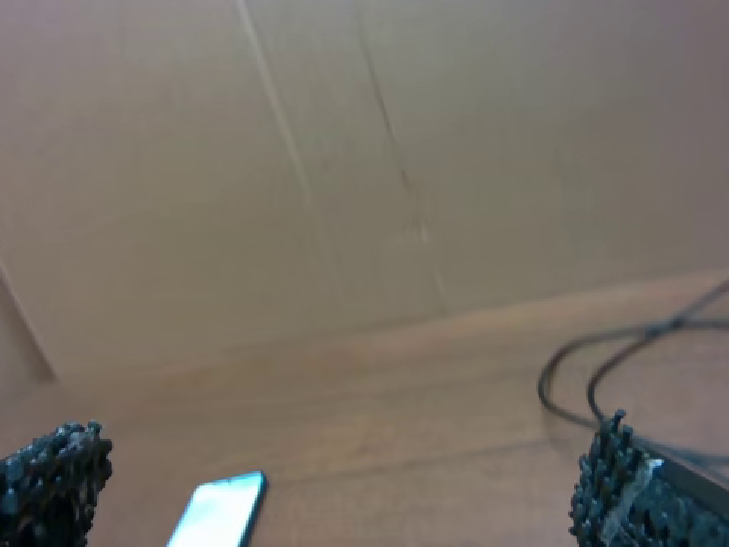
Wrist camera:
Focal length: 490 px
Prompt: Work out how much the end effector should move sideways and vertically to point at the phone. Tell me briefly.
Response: 116 mm left and 302 mm down, then it's aligned.

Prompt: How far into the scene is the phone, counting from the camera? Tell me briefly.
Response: About 426 mm.

